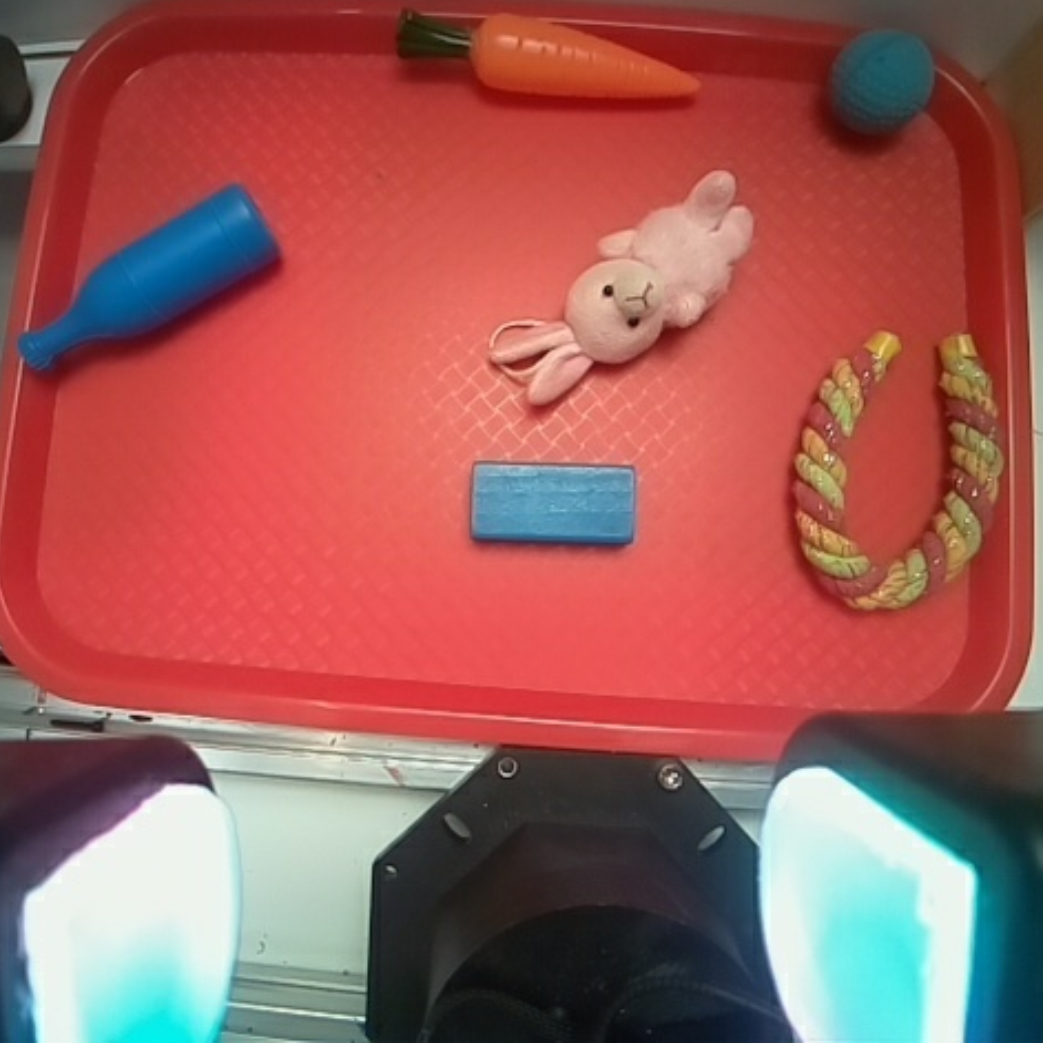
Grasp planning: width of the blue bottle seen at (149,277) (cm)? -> Just about 3.1 centimeters.
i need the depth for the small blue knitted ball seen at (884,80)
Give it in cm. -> That's 27.7 centimeters.
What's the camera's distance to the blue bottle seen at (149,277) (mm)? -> Somewhere near 278 millimeters.
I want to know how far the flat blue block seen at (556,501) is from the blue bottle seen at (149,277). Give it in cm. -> About 18.0 centimeters, straight-line.
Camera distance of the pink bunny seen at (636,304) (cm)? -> 26.3 centimeters, roughly.
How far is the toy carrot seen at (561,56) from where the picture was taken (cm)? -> Approximately 29.3 centimeters.
